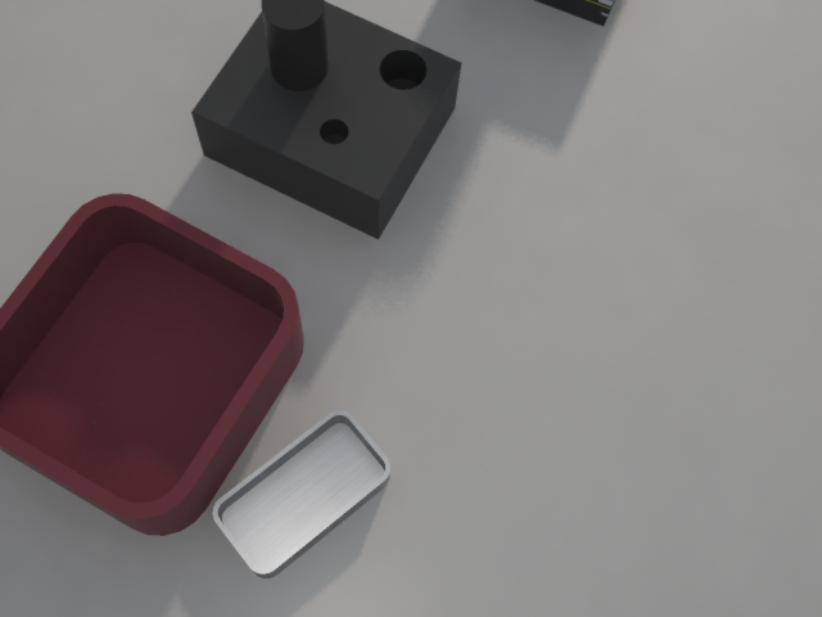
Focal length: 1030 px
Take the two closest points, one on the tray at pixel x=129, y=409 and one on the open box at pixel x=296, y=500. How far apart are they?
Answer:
0.6 cm
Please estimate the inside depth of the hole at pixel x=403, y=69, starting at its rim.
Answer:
2.5 cm
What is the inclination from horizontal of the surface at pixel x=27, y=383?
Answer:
0 deg
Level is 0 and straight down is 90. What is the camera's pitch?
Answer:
68 deg
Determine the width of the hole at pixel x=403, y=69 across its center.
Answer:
2.4 cm
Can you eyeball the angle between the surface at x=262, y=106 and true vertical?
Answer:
90 deg
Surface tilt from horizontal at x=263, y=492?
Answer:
0 deg
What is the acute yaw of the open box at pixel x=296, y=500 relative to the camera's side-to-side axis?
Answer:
40 deg
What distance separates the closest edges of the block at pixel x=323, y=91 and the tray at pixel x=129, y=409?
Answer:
5.1 cm
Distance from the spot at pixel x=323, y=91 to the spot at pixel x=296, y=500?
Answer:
19.7 cm
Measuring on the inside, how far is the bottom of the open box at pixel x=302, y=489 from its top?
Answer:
1.4 cm
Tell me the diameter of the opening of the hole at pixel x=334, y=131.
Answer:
1.4 cm
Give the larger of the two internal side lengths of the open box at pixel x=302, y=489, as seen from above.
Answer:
7.2 cm
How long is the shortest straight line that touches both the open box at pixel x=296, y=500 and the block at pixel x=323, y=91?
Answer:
9.6 cm
